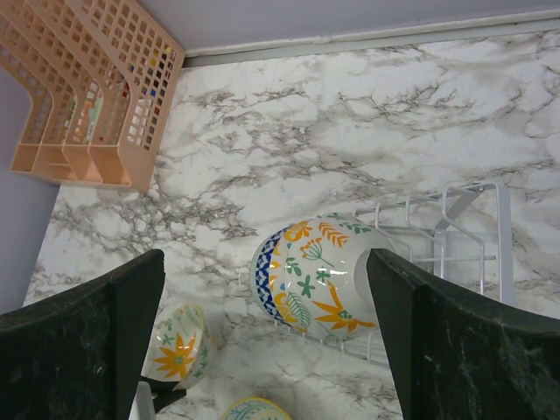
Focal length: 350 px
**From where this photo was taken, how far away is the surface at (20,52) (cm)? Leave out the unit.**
66.5

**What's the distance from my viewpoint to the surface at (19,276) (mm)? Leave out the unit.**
782

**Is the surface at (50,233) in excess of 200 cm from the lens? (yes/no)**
no

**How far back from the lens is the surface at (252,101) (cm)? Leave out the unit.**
62.7

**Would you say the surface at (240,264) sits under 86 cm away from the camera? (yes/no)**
yes

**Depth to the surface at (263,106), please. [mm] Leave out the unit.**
615

